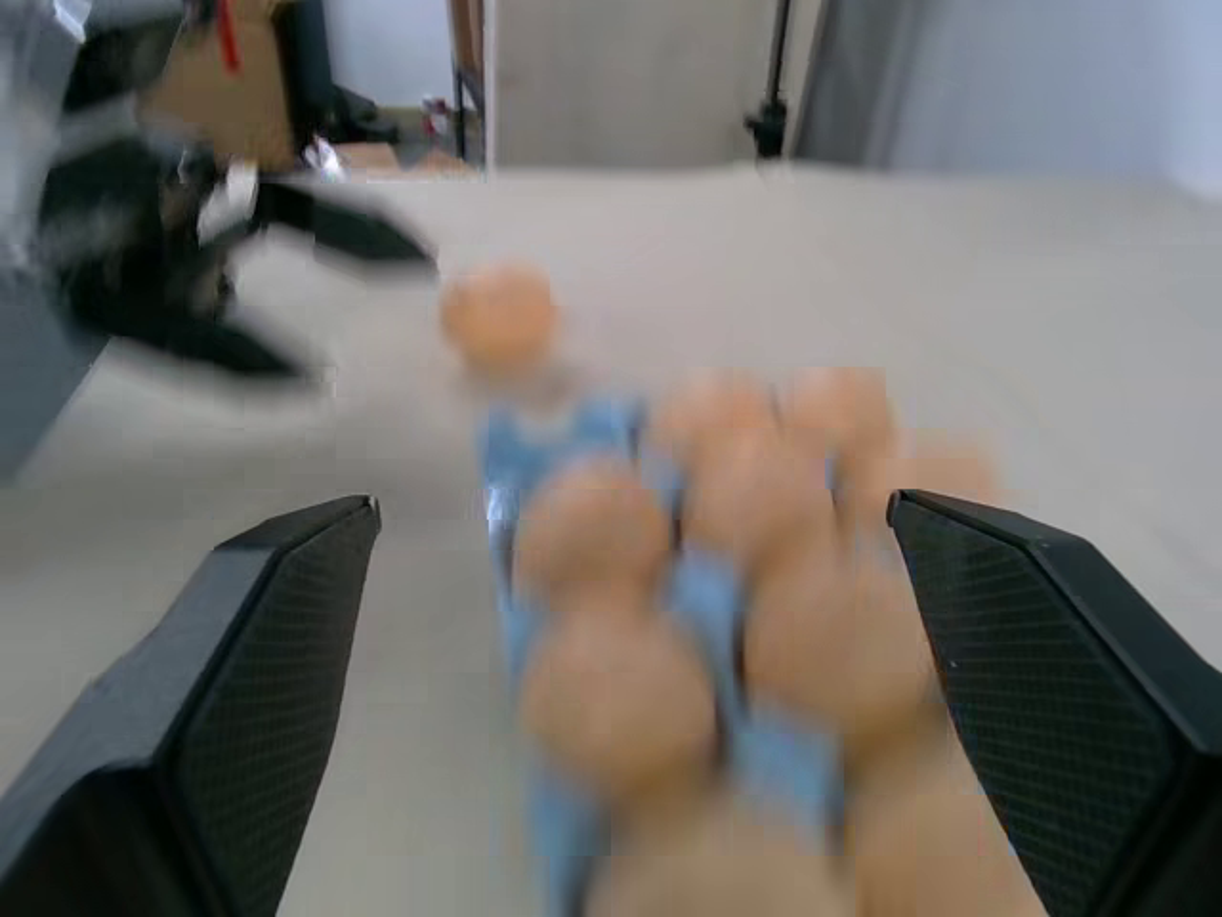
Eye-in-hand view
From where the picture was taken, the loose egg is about 31.7 cm away.
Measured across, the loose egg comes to 5.0 cm.
